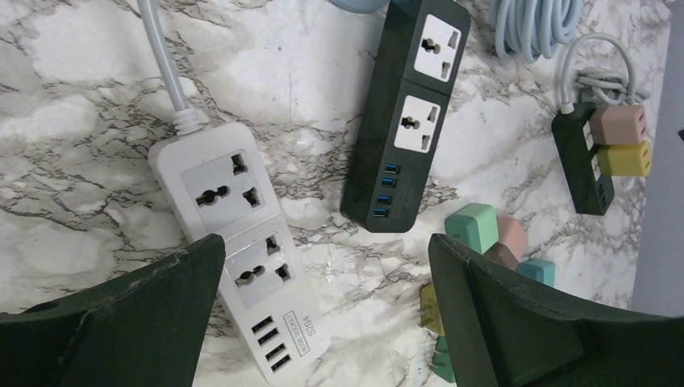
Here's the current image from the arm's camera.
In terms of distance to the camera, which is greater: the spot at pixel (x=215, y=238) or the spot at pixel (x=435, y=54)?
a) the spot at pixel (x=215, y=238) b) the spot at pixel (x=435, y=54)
b

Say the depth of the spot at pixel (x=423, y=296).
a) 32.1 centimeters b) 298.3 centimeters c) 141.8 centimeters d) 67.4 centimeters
a

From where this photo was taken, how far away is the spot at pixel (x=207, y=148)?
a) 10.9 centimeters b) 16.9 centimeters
b

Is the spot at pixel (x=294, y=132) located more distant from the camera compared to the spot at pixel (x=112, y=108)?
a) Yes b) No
a

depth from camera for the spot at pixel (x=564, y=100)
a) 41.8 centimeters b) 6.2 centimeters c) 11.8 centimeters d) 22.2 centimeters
a

